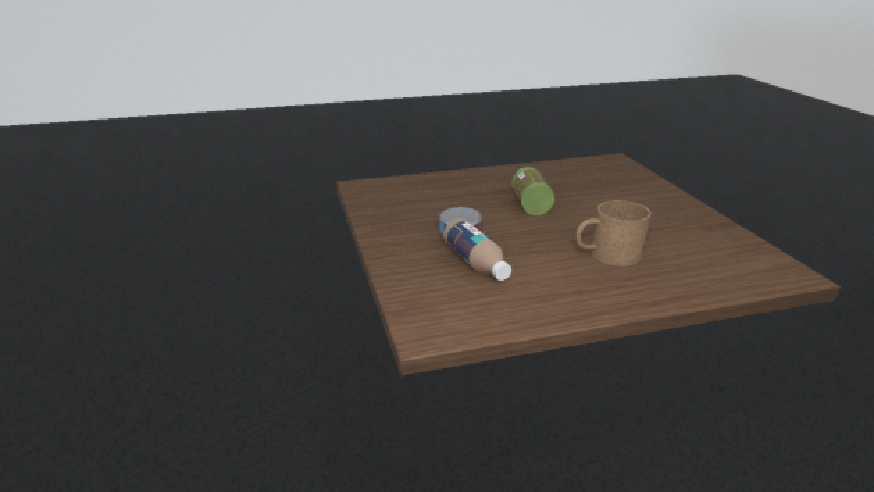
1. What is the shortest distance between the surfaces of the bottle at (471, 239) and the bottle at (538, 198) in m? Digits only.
0.168
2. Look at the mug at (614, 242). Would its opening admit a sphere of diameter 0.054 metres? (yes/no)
Yes
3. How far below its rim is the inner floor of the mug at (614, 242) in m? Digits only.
0.084
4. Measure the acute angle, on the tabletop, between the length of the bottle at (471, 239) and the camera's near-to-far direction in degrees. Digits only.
26
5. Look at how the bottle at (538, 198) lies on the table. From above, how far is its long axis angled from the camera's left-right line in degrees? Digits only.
84
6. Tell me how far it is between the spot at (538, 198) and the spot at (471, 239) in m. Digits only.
0.266
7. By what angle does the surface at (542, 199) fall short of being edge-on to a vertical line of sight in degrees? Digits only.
0
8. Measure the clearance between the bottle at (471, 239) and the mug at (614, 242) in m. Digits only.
0.141
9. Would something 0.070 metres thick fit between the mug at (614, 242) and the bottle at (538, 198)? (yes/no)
Yes
